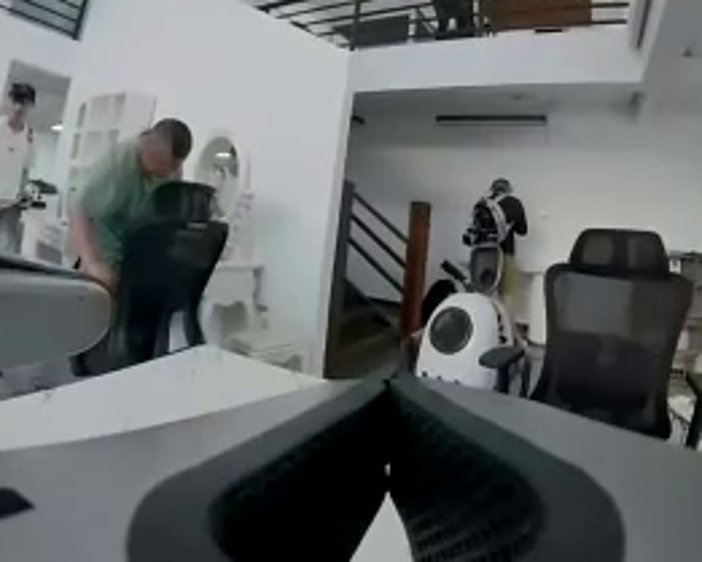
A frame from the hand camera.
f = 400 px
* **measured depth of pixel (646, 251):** 4 feet
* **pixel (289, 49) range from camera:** 7 feet
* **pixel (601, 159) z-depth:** 11 feet
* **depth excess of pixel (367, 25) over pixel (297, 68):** 5 feet
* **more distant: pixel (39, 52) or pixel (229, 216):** pixel (39, 52)
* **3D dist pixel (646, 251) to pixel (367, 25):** 13 feet
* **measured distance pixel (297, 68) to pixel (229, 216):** 3 feet
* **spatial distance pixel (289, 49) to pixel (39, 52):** 12 feet
